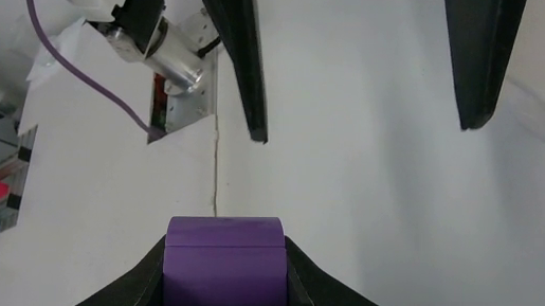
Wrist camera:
[request] Does the small purple plastic lego brick at pixel 223,263 lie closer than 0.7 inches to the tips of the claw?
[reply] no
